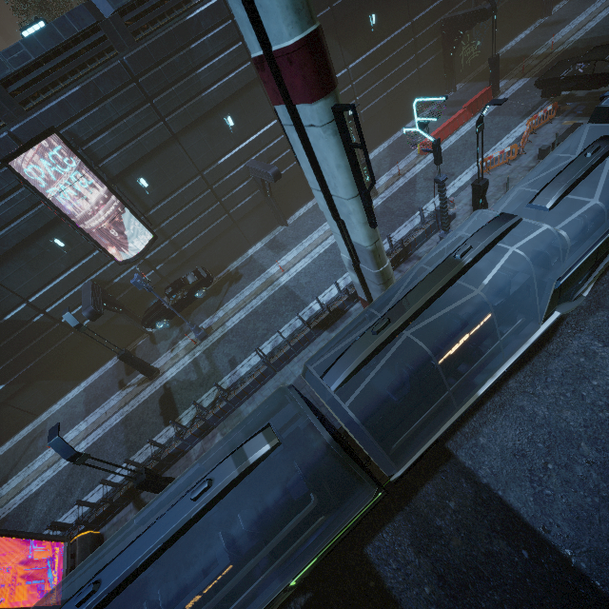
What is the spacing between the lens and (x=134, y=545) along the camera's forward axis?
6.12 m

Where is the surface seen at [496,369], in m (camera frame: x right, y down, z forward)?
(5.04, 1.71, 8.00)

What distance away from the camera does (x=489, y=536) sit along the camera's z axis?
28.5ft

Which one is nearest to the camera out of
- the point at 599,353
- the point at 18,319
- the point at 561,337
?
the point at 599,353

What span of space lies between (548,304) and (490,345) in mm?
1822

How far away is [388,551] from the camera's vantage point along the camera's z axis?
30.8ft

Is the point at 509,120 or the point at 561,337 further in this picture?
the point at 509,120

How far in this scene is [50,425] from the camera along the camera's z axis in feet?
61.5

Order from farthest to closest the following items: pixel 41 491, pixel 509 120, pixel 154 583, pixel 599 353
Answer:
pixel 509 120, pixel 41 491, pixel 599 353, pixel 154 583

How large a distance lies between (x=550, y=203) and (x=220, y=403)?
541 inches

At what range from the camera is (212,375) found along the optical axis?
51.7ft

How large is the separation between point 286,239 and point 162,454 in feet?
47.4

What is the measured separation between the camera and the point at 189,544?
25.1 ft

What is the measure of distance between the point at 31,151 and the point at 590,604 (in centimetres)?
2548

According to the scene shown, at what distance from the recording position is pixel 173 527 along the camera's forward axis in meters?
6.05

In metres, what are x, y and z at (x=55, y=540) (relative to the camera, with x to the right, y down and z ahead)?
(-9.14, 8.65, 11.19)

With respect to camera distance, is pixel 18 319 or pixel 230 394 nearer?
pixel 230 394

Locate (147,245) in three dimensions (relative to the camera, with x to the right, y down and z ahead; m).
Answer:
(-9.08, -3.45, 17.67)

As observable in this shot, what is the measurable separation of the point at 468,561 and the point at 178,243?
20.1 m

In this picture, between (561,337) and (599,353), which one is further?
(561,337)

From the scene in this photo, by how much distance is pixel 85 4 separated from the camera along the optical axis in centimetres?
1367

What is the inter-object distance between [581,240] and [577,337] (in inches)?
156

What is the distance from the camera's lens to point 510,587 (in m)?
7.95
